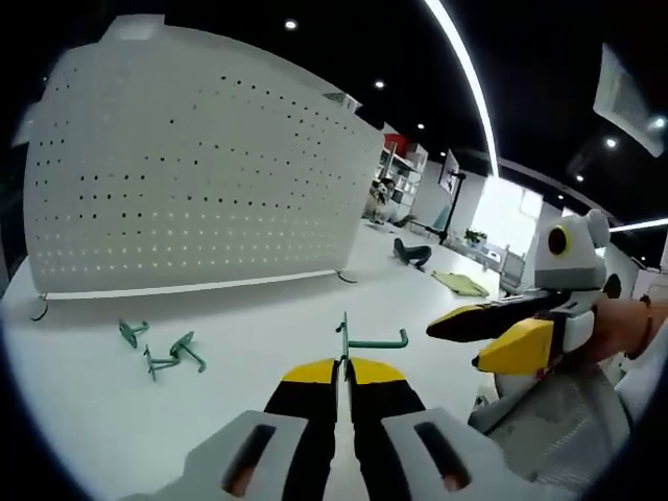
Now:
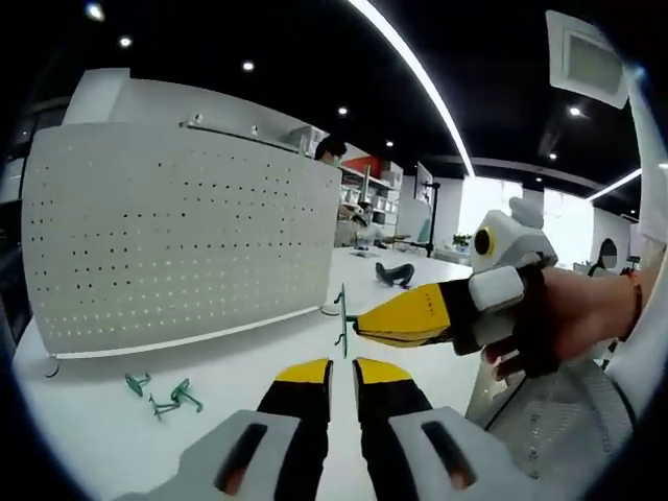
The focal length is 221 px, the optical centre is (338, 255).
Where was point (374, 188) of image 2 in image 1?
[396, 166]
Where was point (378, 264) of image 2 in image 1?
[397, 240]
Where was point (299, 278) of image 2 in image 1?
[322, 237]
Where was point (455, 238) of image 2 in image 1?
[468, 232]
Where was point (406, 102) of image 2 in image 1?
[445, 89]
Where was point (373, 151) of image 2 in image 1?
[402, 130]
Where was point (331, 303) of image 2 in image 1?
[350, 269]
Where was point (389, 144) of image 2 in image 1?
[420, 127]
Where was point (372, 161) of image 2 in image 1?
[399, 139]
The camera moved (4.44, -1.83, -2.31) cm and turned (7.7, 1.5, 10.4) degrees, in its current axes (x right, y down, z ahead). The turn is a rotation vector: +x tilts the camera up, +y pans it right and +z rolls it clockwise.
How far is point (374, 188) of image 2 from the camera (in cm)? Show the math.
In image 1: (396, 166)
Lens distortion: too large to triangulate
Estimated depth ≈ 450.0 cm
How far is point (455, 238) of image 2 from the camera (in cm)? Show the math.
In image 1: (468, 232)
Lens distortion: too large to triangulate
Estimated depth ≈ 368.0 cm
